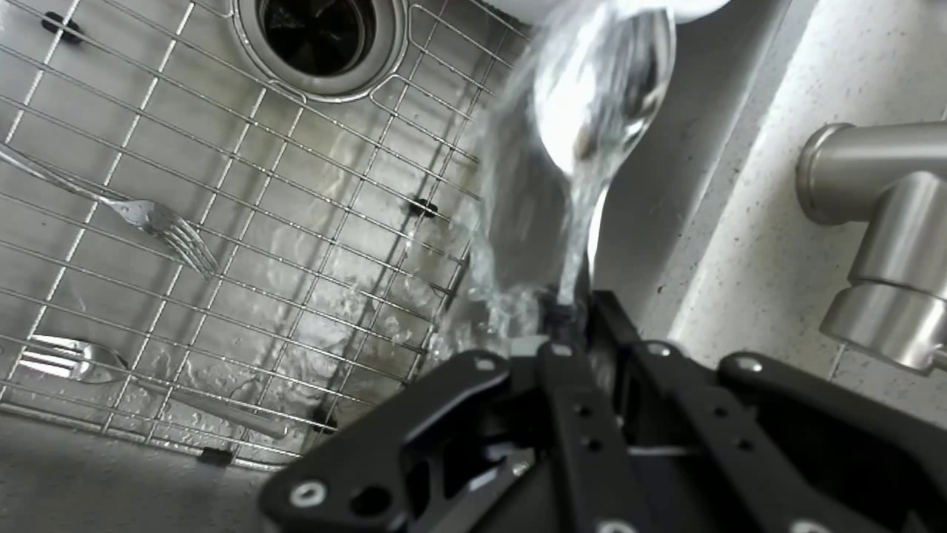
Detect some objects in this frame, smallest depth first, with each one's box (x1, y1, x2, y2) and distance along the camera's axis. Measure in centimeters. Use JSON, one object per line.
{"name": "brushed metal faucet", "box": [796, 123, 947, 374], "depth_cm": 24.8}
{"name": "metal fork", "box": [18, 335, 288, 440], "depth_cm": 36.6}
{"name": "metal fork", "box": [0, 145, 219, 280], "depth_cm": 36.9}
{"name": "metal sink drain", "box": [232, 0, 406, 102], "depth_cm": 41.1}
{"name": "stainless steel sink", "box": [0, 0, 790, 532], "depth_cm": 42.5}

